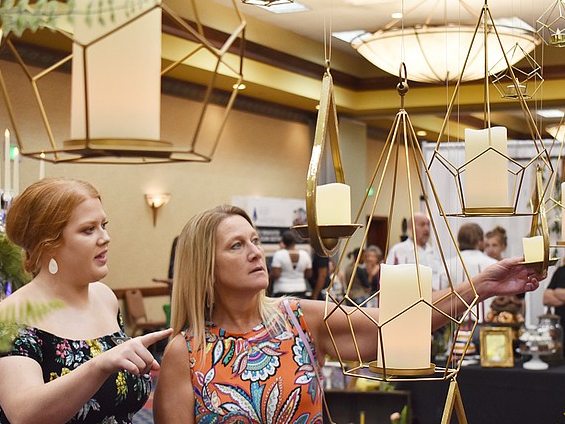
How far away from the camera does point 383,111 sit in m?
12.5

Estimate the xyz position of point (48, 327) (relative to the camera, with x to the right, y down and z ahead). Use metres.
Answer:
(-0.47, 0.23, 1.89)

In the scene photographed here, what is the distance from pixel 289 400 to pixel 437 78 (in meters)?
5.13

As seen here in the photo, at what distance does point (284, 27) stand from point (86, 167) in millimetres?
2720

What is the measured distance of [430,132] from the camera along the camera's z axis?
627 inches

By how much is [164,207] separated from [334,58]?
287 cm

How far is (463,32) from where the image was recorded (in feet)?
21.2

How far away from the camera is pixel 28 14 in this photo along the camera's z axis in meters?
0.63

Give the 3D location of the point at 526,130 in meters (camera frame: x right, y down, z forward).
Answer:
(4.27, -1.43, 16.79)

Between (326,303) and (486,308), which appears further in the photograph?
(486,308)

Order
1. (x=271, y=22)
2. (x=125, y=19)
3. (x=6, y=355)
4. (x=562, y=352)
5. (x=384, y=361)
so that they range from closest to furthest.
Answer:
(x=125, y=19) < (x=384, y=361) < (x=6, y=355) < (x=562, y=352) < (x=271, y=22)

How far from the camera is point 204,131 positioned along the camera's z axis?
11.4 m

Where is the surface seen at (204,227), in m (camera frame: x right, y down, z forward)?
(-0.18, 0.04, 2.18)

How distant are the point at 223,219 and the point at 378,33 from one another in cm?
493

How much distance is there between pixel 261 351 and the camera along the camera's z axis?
83.3 inches

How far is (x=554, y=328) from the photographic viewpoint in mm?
5358

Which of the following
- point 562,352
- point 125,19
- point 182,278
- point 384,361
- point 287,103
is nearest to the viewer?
point 125,19

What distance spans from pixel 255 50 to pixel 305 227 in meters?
8.89

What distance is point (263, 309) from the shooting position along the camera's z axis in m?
2.21

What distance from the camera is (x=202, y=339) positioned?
211cm

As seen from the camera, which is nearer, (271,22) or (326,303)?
(326,303)

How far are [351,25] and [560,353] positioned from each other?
5.69m

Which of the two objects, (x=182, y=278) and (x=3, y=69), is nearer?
(x=182, y=278)
